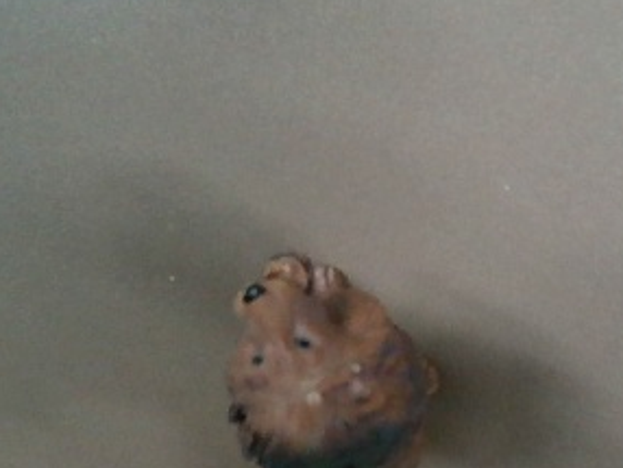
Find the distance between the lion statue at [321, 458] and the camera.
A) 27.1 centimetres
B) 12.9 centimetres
B
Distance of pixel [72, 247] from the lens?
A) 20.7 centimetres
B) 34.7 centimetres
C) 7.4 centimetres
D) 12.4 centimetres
A
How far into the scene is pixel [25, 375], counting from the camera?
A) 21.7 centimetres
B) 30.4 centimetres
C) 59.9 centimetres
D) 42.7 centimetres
A
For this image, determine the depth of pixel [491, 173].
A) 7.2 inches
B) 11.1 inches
A
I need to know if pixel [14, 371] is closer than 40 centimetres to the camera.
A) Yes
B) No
A
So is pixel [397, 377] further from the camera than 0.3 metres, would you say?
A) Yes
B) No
B
